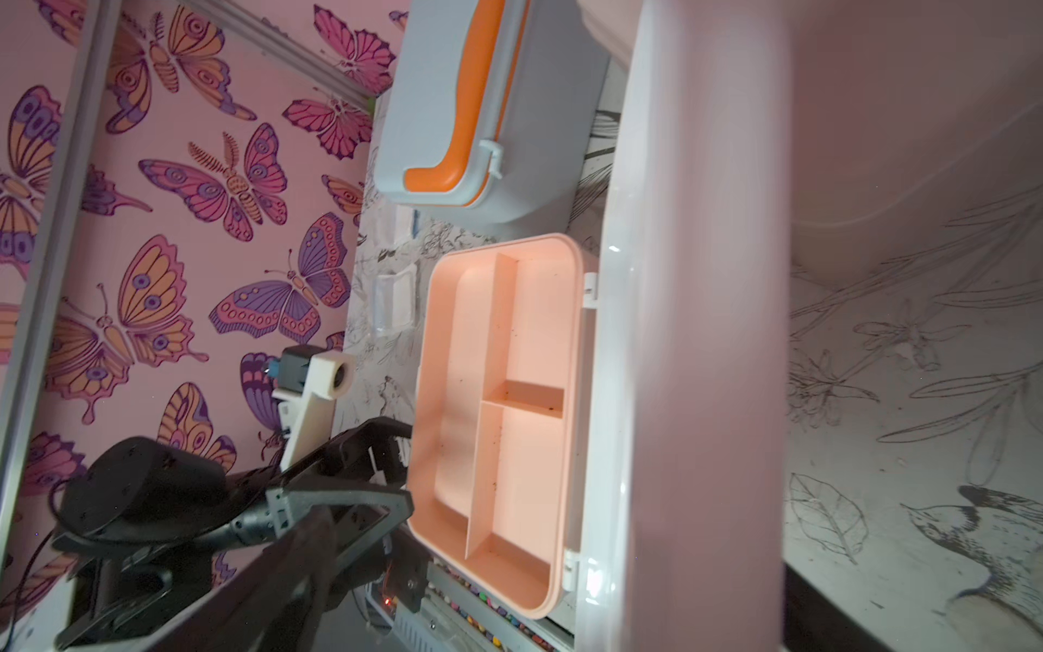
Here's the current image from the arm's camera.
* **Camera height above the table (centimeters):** 31.6
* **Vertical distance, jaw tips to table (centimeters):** 23.9
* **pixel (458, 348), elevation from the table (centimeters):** 10.8
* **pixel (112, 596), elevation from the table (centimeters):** 29.1
